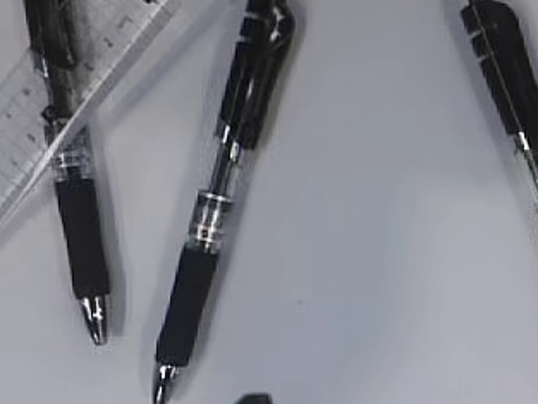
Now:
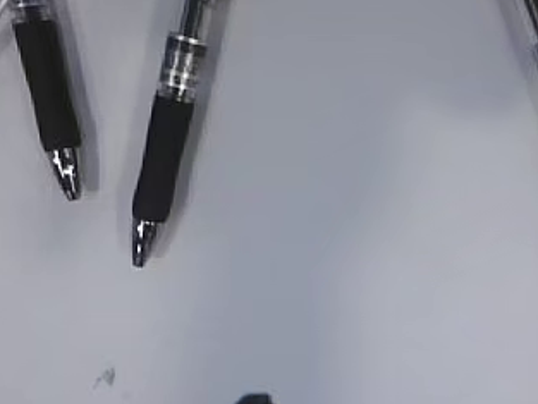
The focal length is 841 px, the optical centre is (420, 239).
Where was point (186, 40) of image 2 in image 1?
[214, 197]
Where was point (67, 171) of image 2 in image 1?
[96, 314]
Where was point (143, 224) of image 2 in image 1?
[165, 367]
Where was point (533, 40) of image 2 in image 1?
[536, 200]
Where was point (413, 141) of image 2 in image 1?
[424, 291]
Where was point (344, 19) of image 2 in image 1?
[361, 178]
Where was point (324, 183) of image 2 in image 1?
[338, 329]
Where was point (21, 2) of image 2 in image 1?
[63, 163]
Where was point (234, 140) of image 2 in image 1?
[255, 288]
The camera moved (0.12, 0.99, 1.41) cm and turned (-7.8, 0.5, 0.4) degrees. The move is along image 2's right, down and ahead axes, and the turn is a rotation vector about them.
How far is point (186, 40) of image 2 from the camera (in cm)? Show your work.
Same point in image 1: (214, 197)
Lens distortion: small
Corrected for the turn = (214, 197) rotated by (7.8, -0.5, -0.4) degrees = (202, 82)
Disparity in y = 82 - 40 = 42 px
Pixels from centre = 82 - 239 = -157 px
Depth = (focal length · move down - pixels from centre · move ahead) / disparity = (841 · 0.99 - (-157) · 1.41) / 42 = (832.59 - (-221.37)) / 42 = 1053.96 / 42 = 25.1 cm
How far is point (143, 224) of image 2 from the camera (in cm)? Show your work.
Same point in image 1: (165, 367)
Lens distortion: small
Corrected for the turn = (165, 367) rotated by (7.8, -0.5, -0.4) degrees = (160, 254)
Disparity in y = 254 - 224 = 30 px
Pixels from centre = 254 - 239 = 15 px
Depth = (focal length · move down - pixels from centre · move ahead) / disparity = (841 · 0.99 - 15 · 1.41) / 30 = (832.59 - 21.15) / 30 = 811.44 / 30 = 27.0 cm
